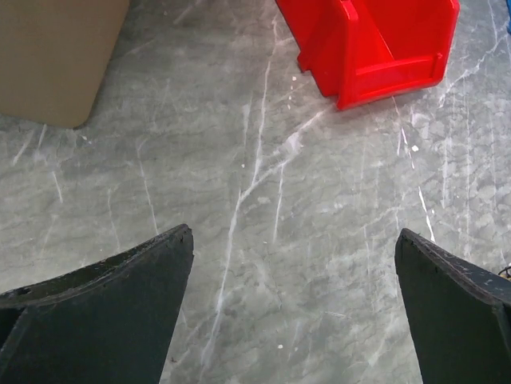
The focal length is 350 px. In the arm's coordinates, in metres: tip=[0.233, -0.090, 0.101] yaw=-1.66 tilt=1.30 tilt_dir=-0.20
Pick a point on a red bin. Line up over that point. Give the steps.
Red bin: pixel (373, 43)
Where the gripper would land: (245, 269)
Error right in the picture: about 0.108 m
Error up in the picture: about 0.230 m
Picture right, in the arm's axes = (cos(yaw), sin(yaw)) = (cos(-1.66), sin(-1.66)) = (-0.089, -0.996)
Picture up, in the arm's axes = (-sin(yaw), cos(yaw)) = (0.996, -0.089)
Move = error right * picture right + error up * picture up = 0.108 * (-0.089, -0.996) + 0.230 * (0.996, -0.089) = (0.219, -0.128) m
New position = tip + move = (0.233, -0.090) + (0.219, -0.128) = (0.452, -0.218) m
Length of the move = sqrt(0.219^2 + (-0.128)^2) = 0.254 m
Lined up already (within 0.02 m)? 0.254 >= 0.02, so no
